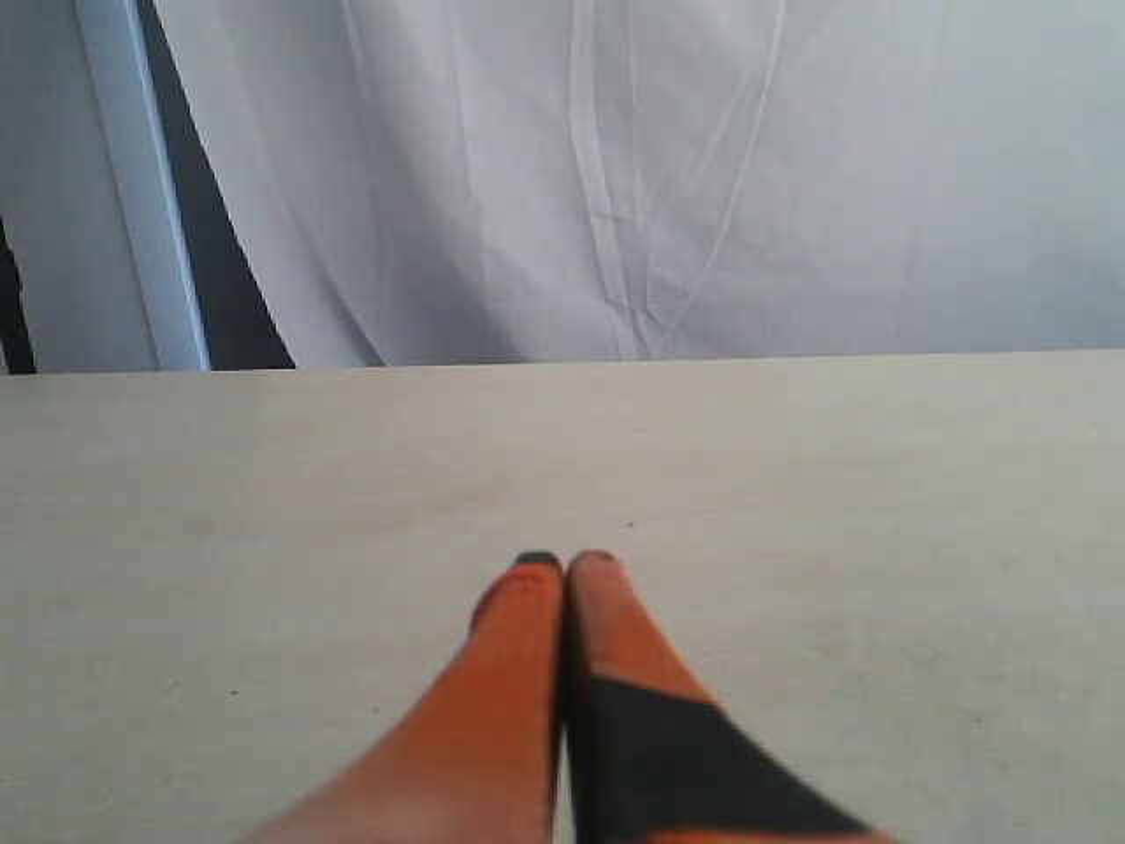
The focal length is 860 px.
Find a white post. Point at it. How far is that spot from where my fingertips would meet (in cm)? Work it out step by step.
Where the fingertips would meet: pixel (572, 613), depth ≈ 12.0 cm
White post: pixel (143, 196), depth ≈ 96.2 cm
Ahead = object depth - fingertip depth = 96.2 - 12.0 = 84.2 cm
Right of the fingertips ≈ -46.2 cm
Down from the fingertips ≈ -23.8 cm
Distance = √(ahead² + right² + down²) = √(84.2² + (-46.2)² + (-23.8)²) = 98.9 cm
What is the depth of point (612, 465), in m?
0.561
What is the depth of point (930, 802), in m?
0.325
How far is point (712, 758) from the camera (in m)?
0.070
